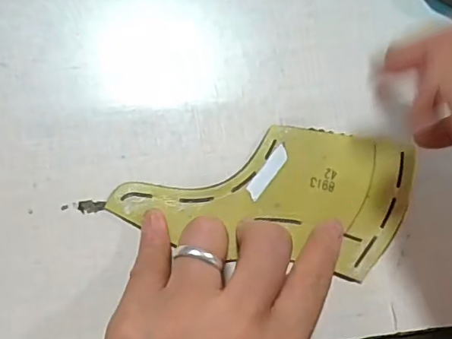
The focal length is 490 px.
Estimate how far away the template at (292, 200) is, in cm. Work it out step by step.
Edges: (111, 192), (394, 238)
Real size ≈ 14.8 cm
Size in pixels = √((394 - 111)² + (238 - 192)²) = 287 px
Depth = focal length · real size / size in pixels = 490 · 14.8 / 287 = 25.3 cm
